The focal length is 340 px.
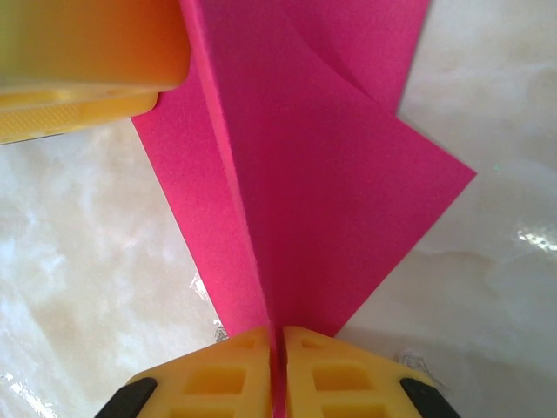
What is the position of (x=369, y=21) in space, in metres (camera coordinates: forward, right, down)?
(0.077, 0.021, -0.043)

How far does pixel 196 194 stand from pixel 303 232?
1.37 inches

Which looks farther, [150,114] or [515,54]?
[150,114]

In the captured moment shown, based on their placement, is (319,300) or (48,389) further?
(48,389)

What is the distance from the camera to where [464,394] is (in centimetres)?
7.7

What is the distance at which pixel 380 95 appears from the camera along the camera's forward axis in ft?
0.258

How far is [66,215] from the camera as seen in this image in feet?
0.414

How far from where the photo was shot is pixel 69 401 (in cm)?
13.4

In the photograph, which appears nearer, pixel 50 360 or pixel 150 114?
pixel 150 114

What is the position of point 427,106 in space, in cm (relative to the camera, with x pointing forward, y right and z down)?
(7.6, 3.3, -2.4)

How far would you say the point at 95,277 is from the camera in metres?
0.123

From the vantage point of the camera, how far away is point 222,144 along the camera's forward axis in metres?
0.095

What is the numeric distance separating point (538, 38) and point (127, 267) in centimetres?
12.6

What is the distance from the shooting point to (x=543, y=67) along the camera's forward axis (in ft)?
0.221

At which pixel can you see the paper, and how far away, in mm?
(331, 200), 85 mm

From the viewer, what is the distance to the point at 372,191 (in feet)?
0.266

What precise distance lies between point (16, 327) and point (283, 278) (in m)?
0.128

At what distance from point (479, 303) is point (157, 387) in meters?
0.068
